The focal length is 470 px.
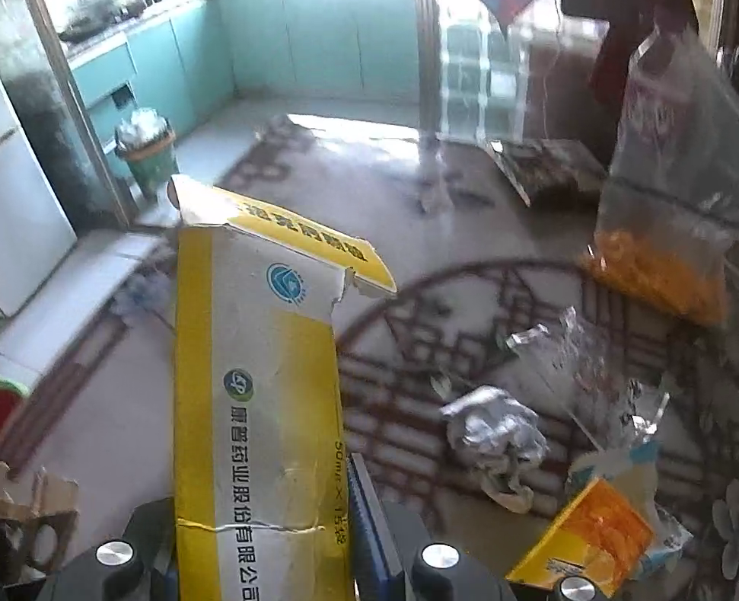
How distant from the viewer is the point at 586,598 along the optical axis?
6.5cm

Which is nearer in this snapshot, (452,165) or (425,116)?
(452,165)

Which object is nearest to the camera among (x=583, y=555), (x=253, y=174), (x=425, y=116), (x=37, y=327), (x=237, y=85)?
(x=583, y=555)

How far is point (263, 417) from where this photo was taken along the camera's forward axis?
100 mm

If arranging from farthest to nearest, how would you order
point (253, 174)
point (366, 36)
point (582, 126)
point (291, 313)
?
1. point (366, 36)
2. point (582, 126)
3. point (253, 174)
4. point (291, 313)

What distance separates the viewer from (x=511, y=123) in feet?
3.450

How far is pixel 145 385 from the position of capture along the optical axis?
339 mm

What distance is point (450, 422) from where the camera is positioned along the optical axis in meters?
0.303

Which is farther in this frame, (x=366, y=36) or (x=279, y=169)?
(x=366, y=36)

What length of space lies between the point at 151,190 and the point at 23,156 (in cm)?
60.2

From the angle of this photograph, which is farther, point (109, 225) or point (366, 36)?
point (366, 36)

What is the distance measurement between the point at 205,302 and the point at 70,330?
63.07 inches

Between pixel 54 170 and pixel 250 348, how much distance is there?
6.761ft

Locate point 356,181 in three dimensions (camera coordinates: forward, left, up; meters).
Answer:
(0.530, 0.012, 0.137)

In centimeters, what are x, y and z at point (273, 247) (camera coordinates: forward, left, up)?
(12.3, 2.5, 1.4)

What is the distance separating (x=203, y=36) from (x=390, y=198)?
2.373 metres

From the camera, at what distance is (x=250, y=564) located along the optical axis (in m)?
0.081

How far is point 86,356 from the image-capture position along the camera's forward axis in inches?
14.13

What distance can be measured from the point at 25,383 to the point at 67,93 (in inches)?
41.02

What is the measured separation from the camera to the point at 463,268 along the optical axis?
42.7cm

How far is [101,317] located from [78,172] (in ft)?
5.278

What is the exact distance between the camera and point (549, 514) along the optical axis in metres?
0.268

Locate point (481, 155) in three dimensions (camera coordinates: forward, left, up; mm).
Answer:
(574, -149, 186)
